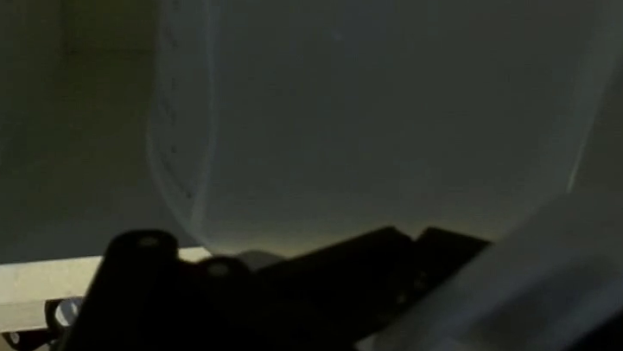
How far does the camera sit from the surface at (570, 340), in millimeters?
About 96 mm from the camera.
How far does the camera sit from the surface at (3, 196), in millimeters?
About 226 mm from the camera.
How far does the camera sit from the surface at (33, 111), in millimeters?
About 324 mm from the camera.
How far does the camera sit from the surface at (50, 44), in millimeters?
About 403 mm from the camera.
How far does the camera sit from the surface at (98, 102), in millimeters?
About 351 mm from the camera.
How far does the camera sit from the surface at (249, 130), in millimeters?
About 237 mm from the camera.
